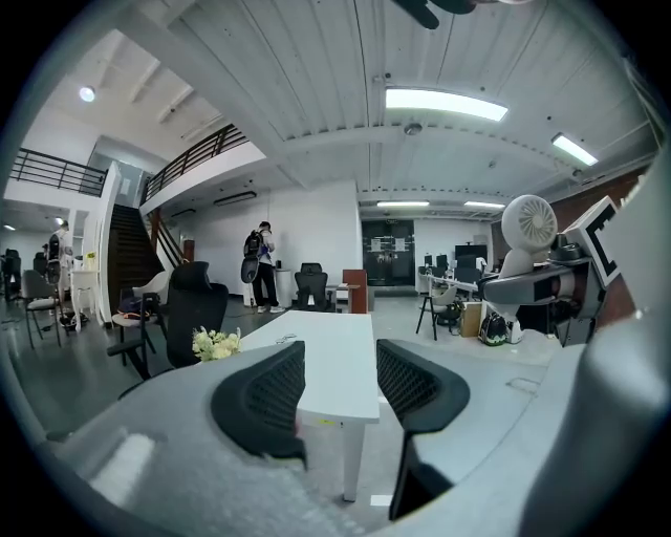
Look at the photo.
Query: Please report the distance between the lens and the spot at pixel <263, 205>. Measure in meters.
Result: 3.387
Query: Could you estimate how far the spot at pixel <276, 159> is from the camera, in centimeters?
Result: 199.5
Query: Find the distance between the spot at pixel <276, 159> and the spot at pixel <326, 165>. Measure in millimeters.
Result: 967
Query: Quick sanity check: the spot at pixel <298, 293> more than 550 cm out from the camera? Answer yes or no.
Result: no
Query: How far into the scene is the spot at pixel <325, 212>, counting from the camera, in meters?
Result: 3.195
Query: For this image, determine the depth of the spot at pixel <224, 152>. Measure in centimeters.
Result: 209.9
